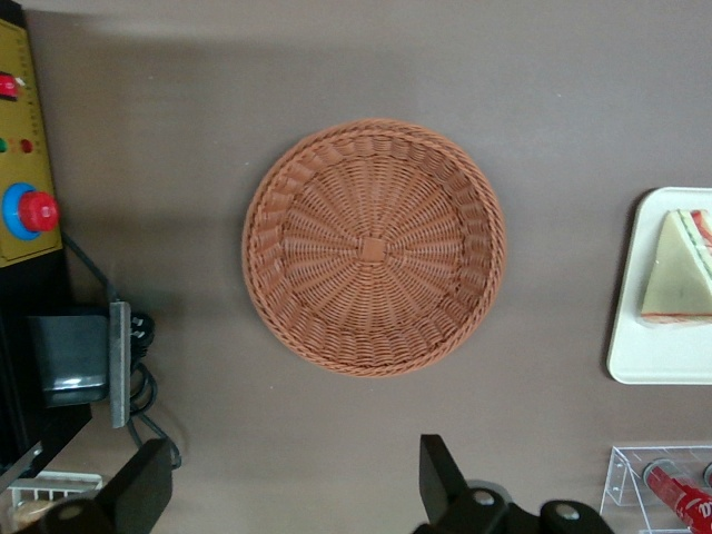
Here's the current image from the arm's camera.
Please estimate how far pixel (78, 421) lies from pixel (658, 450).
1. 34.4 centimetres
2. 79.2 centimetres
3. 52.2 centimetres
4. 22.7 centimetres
2. 79.2 centimetres
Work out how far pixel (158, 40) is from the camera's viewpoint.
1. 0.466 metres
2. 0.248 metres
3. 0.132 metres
1. 0.466 metres
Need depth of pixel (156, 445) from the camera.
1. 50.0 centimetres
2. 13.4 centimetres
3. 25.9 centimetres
2. 13.4 centimetres
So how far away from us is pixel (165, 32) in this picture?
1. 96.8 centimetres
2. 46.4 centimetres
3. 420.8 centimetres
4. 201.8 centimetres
2. 46.4 centimetres
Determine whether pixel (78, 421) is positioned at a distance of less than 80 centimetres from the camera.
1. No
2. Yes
2. Yes
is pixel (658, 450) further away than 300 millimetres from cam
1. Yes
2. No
1. Yes
